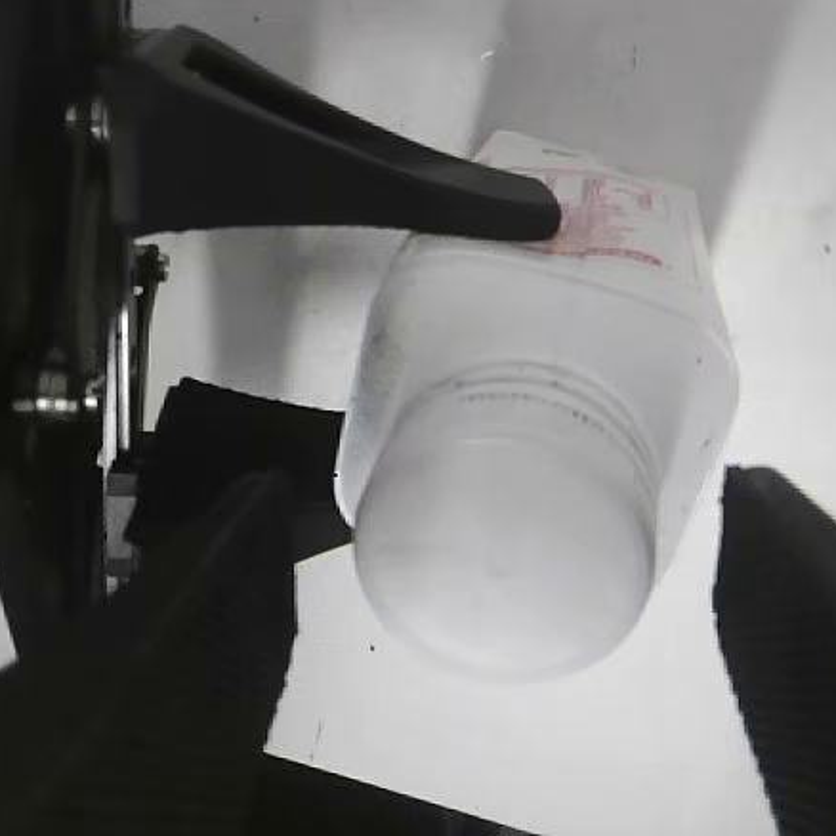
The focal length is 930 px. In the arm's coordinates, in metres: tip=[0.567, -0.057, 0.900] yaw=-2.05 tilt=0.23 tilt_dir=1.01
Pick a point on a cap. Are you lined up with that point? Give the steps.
Cap: pixel (502, 571)
Going straight down, the gripper lands at: (507, 539)
Gap right in the image ≈ 0.000 m
Gap up in the image ≈ -0.003 m
Image right, in the arm's axes = (cos(yaw), sin(yaw)) = (cos(-2.05), sin(-2.05)) = (-0.461, -0.887)
Image up, in the arm's axes = (-sin(yaw), cos(yaw)) = (0.887, -0.461)
Move = gap right × image right + gap up × image up = 0.000 × (-0.461, -0.887) + (-0.003) × (0.887, -0.461) = (-0.003, 0.001) m
Target = tip + move = (0.567, -0.057) + (-0.003, 0.001) = (0.564, -0.056) m
Distance to move = √((-0.003)² + 0.001²) = 0.003 m
Lined up (within 0.02 m)? 0.003 < 0.02, so yes
